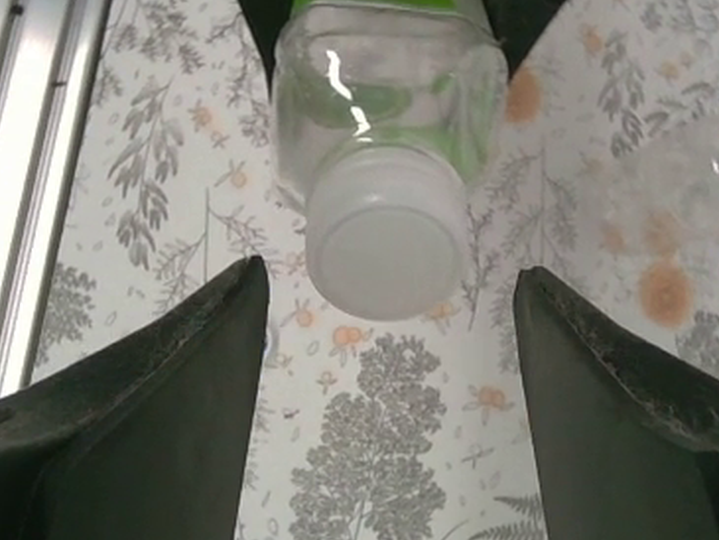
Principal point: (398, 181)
If the gripper had to move its fingertip point to the bottle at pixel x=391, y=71, what x, y, z displacement in inches along the camera axes (x right, y down, z forward) would that be?
(0.0, -1.7, 0.8)
